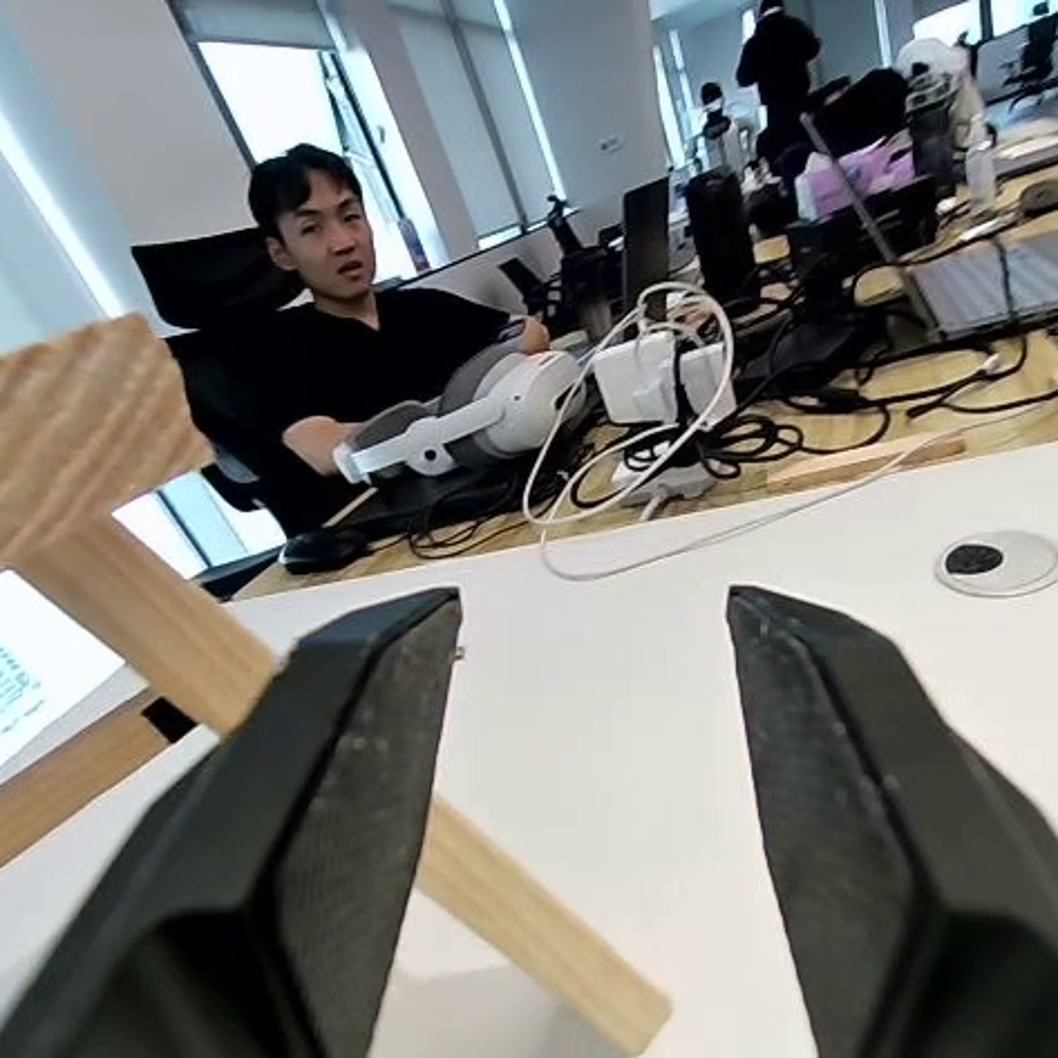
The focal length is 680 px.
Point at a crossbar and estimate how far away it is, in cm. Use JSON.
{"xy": [5, 808], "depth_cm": 14.1}
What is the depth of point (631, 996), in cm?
18.5
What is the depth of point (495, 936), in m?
0.154
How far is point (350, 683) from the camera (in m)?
0.069
